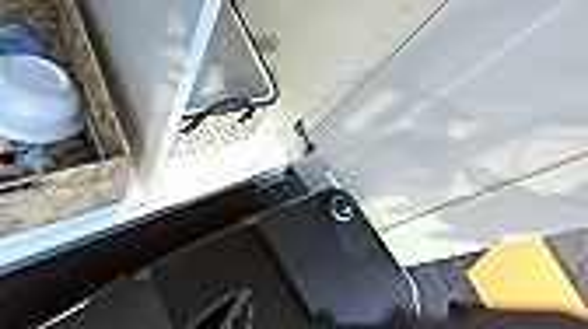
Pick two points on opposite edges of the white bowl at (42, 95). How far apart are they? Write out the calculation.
Actual size ≈ 14.0 cm
Edge pixels: (42, 61), (42, 141)
Size in pixels = 141 − 61 = 80 px
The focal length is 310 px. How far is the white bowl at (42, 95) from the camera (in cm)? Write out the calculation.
Depth = focal length × actual size ÷ size in pixels = 310 × 14.0 ÷ 80 = 54.2 cm
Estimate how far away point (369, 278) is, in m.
0.603
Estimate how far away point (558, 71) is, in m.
0.407
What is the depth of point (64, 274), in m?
0.623
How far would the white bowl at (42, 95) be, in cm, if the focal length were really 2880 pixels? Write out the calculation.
Depth = focal length × actual size ÷ size in pixels = 2880 × 14.0 ÷ 80 = 504.0 cm
